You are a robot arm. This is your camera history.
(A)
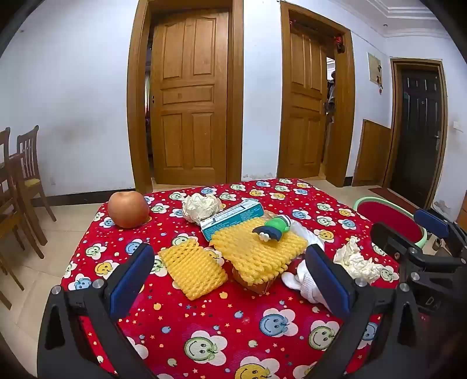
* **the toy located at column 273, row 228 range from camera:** 16.9 centimeters.
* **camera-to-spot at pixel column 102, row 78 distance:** 99.4 centimeters.
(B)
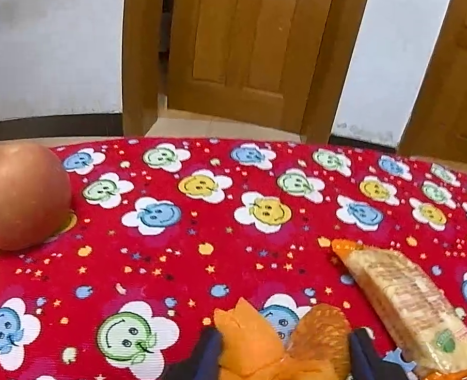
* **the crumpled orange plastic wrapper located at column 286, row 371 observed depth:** 10.2 centimeters.
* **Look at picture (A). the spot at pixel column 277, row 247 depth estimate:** 16.7 centimeters.
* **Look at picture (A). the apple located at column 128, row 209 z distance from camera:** 25.9 centimeters.
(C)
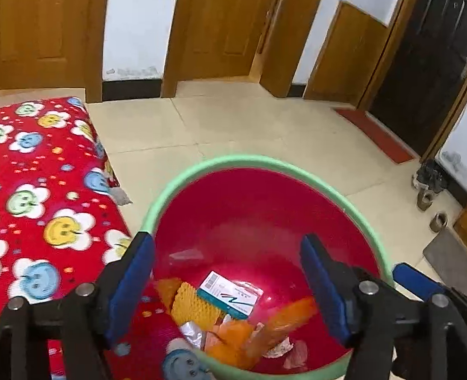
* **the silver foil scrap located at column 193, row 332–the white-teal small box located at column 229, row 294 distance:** 9.7 centimeters.
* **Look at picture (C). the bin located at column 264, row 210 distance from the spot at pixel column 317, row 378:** 22.7 centimeters.
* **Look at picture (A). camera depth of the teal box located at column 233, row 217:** 24.0 centimeters.
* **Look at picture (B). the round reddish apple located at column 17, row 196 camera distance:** 15.2 centimeters.
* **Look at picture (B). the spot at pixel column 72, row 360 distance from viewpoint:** 11.6 centimeters.
